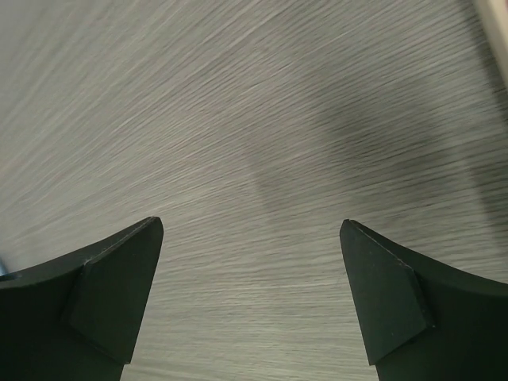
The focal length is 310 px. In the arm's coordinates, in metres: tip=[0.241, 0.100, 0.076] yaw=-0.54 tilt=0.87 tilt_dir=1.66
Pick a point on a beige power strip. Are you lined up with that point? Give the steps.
Beige power strip: at (494, 29)
Where the gripper would land, going straight down: (307, 202)
Error right in the image ≈ 0.085 m
Error up in the image ≈ 0.087 m
Image right, in the arm's axes = (cos(yaw), sin(yaw)) = (cos(-0.54), sin(-0.54)) = (0.858, -0.514)
Image up, in the arm's axes = (-sin(yaw), cos(yaw)) = (0.514, 0.858)
Move = error right × image right + error up × image up = 0.085 × (0.858, -0.514) + 0.087 × (0.514, 0.858) = (0.118, 0.031) m
Goal = tip + move = (0.241, 0.100) + (0.118, 0.031) = (0.359, 0.131) m
Distance to move = √(0.118² + 0.031²) = 0.122 m
Lined up (within 0.02 m)? 0.122 ≥ 0.02, so no
